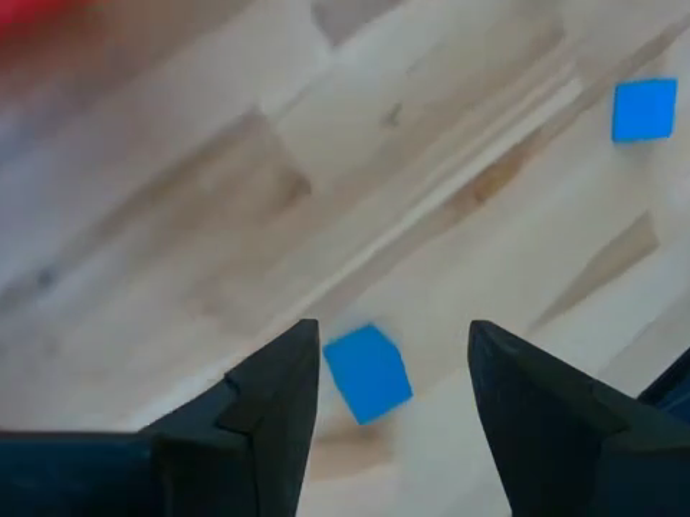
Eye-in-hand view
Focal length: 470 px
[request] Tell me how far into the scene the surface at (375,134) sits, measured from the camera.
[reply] Estimated at 0.223 m.
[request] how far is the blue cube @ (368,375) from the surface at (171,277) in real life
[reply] Roughly 0.107 m in a straight line.
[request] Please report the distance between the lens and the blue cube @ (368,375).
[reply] Somewhere near 0.239 m.
